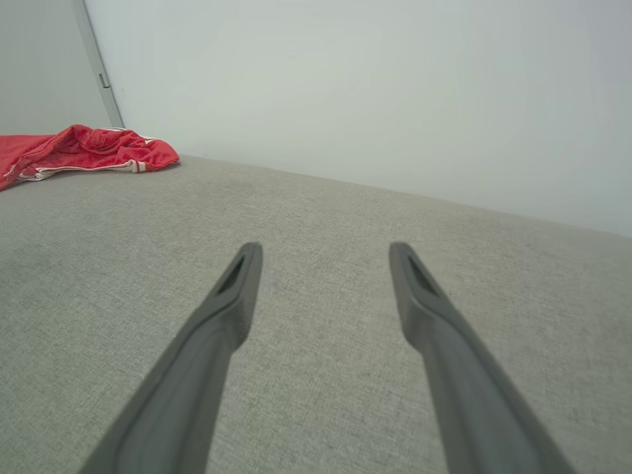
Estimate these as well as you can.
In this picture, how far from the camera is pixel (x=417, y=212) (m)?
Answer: 0.383 m
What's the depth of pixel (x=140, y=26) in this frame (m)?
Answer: 0.699 m
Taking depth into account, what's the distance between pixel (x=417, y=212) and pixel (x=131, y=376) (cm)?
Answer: 32.1 cm
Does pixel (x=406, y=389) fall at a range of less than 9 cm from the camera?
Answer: no
